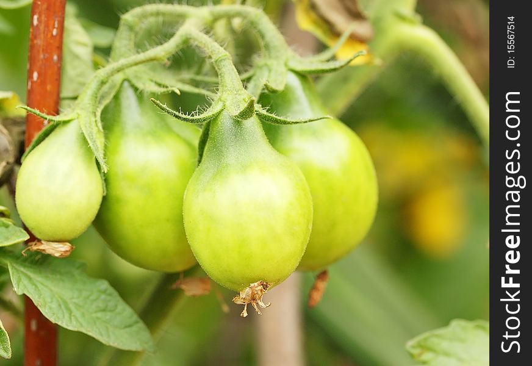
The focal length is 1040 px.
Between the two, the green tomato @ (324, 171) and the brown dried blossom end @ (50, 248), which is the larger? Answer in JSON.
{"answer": "green tomato"}
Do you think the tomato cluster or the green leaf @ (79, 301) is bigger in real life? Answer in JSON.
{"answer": "tomato cluster"}
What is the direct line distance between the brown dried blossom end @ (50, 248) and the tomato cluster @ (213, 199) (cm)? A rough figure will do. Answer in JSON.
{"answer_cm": 5}
